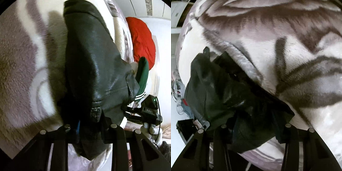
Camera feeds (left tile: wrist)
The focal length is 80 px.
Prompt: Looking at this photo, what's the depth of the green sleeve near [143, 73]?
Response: 41.7 centimetres

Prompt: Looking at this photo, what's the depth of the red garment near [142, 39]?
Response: 74.8 centimetres

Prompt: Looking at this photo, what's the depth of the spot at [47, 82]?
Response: 9.3 centimetres

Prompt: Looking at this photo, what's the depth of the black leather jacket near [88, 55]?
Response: 7.6 centimetres

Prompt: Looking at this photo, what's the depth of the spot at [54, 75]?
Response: 10.0 centimetres

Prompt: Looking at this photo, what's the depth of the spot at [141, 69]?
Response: 41.6 centimetres

